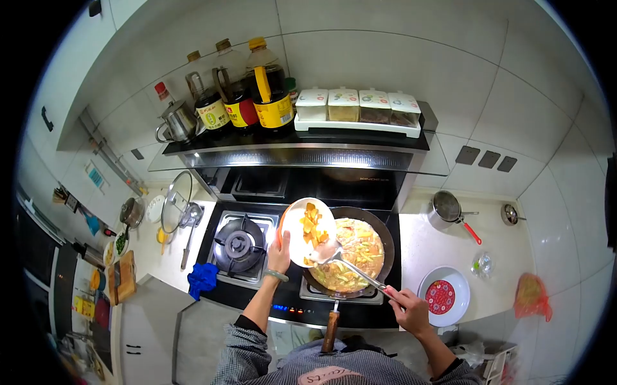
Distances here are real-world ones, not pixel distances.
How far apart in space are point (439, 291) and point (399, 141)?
58.7cm

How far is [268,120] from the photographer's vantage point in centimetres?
43.1

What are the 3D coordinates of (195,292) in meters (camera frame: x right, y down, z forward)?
(-0.537, 0.391, 0.670)

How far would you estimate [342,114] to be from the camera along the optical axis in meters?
0.42

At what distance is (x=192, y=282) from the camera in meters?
0.69

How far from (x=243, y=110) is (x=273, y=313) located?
2.288ft

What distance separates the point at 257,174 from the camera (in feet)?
3.15

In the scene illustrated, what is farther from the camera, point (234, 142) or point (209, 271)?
point (209, 271)

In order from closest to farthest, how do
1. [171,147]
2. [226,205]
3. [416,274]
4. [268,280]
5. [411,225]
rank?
[268,280] → [171,147] → [416,274] → [411,225] → [226,205]

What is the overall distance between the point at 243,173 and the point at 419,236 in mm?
906

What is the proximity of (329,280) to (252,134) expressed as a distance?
513 millimetres

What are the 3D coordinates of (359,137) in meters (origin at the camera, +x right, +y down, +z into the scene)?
(0.099, -0.161, 0.461)

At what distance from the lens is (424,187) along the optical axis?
32.10 inches

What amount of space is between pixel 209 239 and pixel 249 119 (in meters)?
0.65

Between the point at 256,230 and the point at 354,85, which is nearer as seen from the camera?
the point at 354,85

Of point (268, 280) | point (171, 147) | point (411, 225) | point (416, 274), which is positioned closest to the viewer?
point (268, 280)

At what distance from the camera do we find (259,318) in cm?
39.1

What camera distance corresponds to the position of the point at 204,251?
78.9cm

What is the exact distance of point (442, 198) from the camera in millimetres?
697

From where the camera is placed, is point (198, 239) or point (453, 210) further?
point (198, 239)

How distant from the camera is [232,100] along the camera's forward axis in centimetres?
41.5

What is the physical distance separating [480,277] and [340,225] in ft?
2.14

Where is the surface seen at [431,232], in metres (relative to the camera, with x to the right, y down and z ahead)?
(0.484, 0.130, 0.746)
